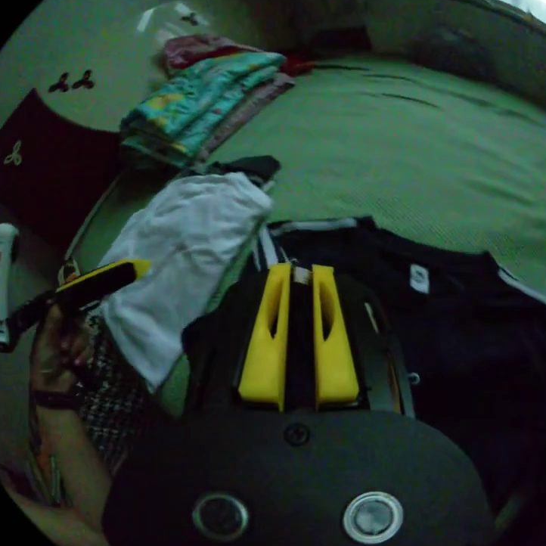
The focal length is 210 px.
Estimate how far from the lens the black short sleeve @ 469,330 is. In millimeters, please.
The depth is 173 mm.

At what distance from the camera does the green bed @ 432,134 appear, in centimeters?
The camera is 32.2 cm from the green bed @ 432,134.

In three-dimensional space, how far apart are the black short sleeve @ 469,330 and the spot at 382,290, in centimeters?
I'd say 12.3 cm.

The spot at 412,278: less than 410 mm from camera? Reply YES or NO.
YES

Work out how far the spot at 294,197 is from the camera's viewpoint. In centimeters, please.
Maybe 35.1 cm.

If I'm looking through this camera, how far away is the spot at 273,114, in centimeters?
About 56.9 cm from the camera.

